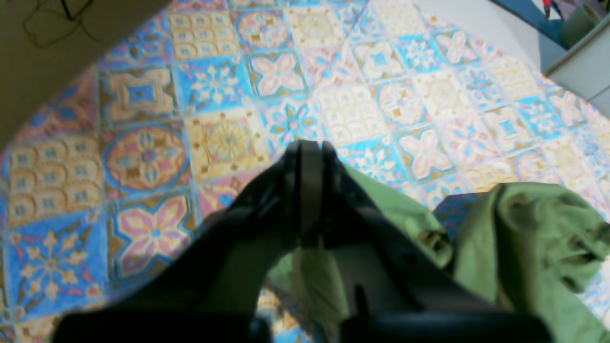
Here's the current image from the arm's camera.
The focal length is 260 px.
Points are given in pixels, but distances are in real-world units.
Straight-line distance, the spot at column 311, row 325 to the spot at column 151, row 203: 21.0 centimetres.
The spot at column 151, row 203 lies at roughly 27.8 centimetres from the camera.
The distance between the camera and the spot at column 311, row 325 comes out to 25.4 centimetres.
